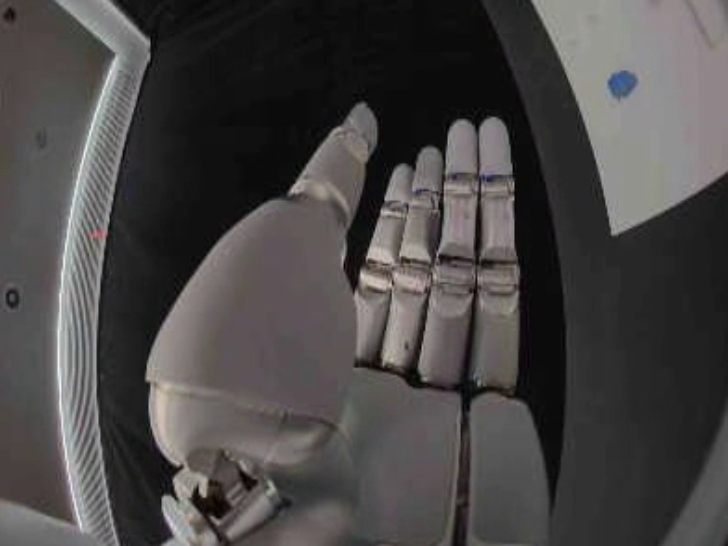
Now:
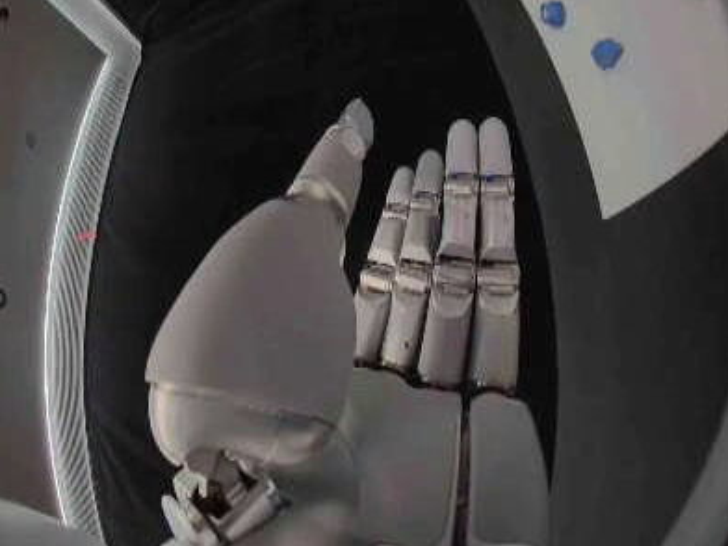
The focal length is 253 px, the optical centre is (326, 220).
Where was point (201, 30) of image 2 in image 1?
[210, 27]
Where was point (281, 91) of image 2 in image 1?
[293, 90]
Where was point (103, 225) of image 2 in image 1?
[114, 224]
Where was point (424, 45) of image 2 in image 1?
[436, 45]
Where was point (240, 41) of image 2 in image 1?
[250, 39]
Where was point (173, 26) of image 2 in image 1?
[182, 23]
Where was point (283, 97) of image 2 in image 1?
[295, 96]
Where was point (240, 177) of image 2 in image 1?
[253, 176]
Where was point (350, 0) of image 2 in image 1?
out of view
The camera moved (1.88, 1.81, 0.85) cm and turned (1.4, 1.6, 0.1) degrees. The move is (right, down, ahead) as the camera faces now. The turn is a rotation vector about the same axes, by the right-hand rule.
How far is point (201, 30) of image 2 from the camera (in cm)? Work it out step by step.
Same point in image 1: (210, 27)
Lens distortion: too large to triangulate
Estimated depth ≈ 113.7 cm
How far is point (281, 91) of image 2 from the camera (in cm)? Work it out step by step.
Same point in image 1: (293, 90)
Lens distortion: too large to triangulate
Estimated depth ≈ 86.1 cm
